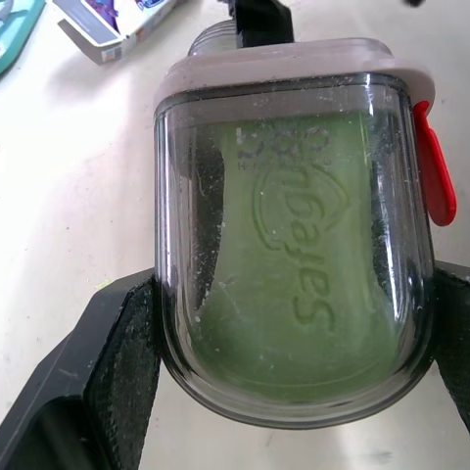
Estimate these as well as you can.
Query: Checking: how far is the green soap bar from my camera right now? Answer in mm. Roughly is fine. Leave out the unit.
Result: 81
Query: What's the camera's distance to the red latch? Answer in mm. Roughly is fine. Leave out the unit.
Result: 90
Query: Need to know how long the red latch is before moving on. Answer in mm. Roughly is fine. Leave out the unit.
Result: 31
